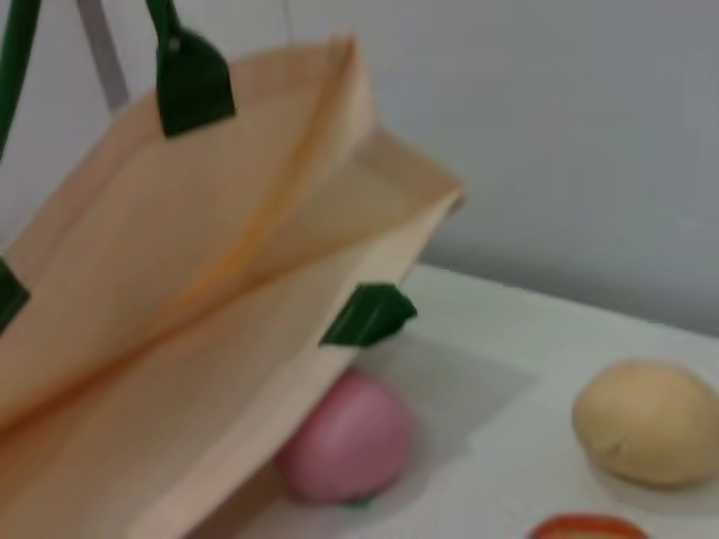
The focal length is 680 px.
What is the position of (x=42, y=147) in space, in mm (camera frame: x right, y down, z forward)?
(-415, -158, 877)

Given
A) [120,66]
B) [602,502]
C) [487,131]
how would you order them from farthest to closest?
1. [120,66]
2. [487,131]
3. [602,502]

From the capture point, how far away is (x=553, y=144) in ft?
1.557

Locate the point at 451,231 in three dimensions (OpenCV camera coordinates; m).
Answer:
(0.073, -0.034, 0.588)

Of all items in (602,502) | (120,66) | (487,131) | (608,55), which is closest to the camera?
(602,502)

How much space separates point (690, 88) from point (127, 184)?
308 mm

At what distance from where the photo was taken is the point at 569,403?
1.177 feet

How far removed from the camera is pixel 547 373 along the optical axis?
386 mm

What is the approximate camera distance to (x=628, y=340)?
400 millimetres

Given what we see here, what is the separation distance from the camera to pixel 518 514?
0.298 metres

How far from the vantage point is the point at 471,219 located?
0.565 metres

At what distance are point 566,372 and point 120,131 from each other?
0.264 metres

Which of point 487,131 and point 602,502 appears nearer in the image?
point 602,502

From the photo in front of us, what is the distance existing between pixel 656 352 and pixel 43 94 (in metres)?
0.788

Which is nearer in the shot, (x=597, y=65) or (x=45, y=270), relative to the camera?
(x=45, y=270)

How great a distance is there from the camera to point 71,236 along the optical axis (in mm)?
312

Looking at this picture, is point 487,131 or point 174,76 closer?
point 174,76

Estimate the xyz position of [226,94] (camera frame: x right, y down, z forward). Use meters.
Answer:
(-0.066, -0.083, 0.322)

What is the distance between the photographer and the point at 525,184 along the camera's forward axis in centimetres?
50.8

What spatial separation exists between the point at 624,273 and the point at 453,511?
241 mm

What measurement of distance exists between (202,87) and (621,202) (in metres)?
0.282

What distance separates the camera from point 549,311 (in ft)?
1.461

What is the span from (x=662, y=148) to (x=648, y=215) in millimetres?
46
